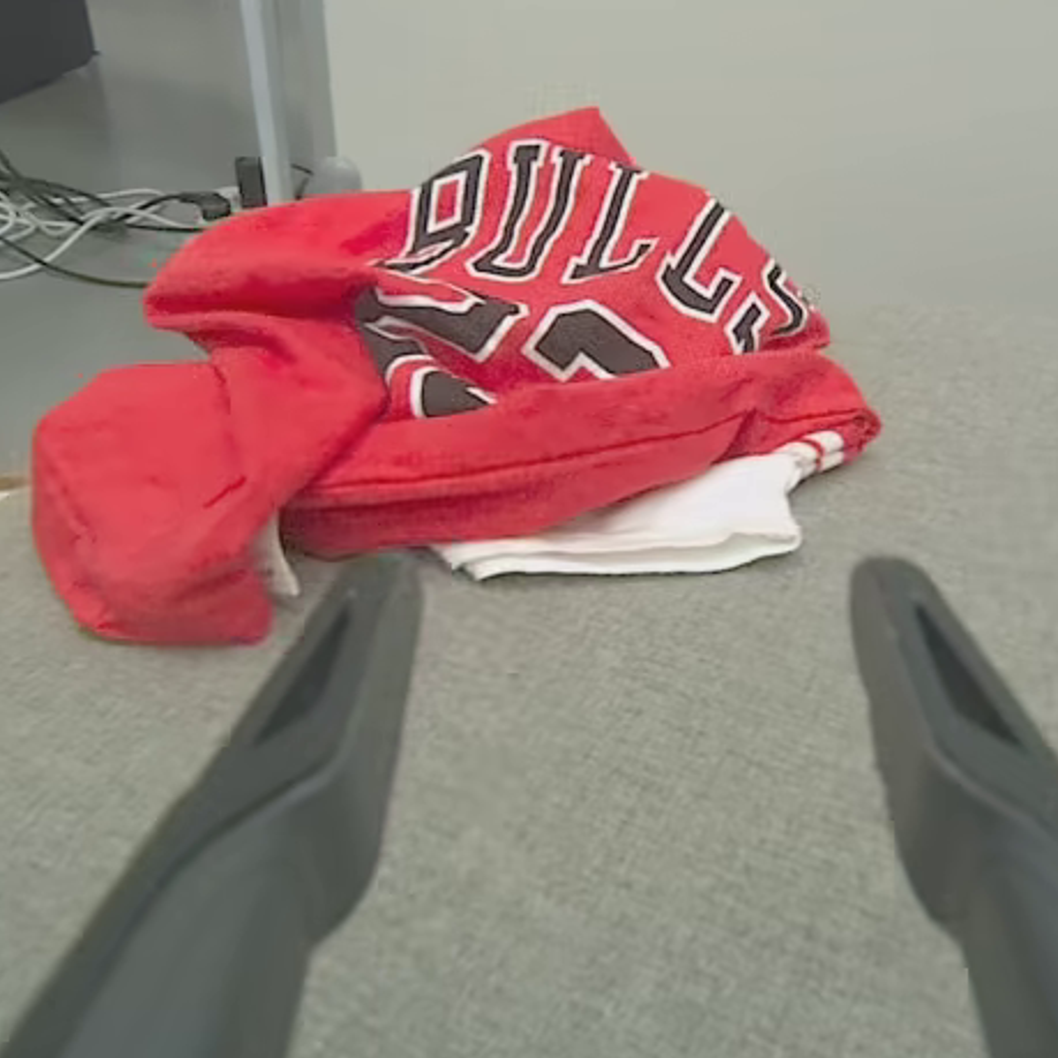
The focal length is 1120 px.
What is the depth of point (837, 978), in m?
0.197
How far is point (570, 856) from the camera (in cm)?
21.8
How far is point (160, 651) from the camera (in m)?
0.266
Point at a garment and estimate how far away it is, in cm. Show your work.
Location: (515, 339)
Endpoints: (33, 493), (775, 264)
Size in the image = sqrt((775 - 33)**2 + (493 - 264)**2) = 777 px
True size ~ 21.9 cm
Distance from the camera = focal length * true size / size in the image = 1120 * 21.9 / 777 = 31.6 cm
